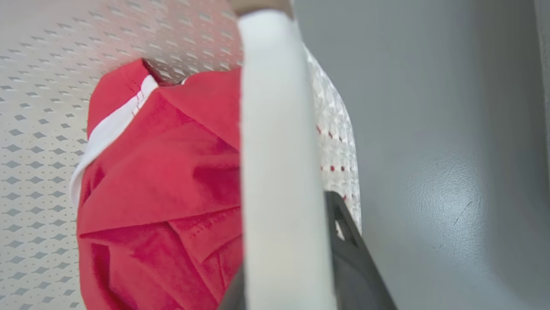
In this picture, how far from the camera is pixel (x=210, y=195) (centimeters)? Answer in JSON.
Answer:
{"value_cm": 13.2}
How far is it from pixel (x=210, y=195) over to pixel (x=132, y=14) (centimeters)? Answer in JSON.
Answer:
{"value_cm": 9.3}
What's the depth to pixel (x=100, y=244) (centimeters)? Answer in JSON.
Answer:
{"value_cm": 14.9}
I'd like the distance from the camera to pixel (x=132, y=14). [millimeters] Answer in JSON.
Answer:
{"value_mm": 152}
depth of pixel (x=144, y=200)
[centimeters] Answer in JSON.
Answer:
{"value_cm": 13.5}
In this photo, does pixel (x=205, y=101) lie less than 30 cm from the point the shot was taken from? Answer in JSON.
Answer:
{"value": true}
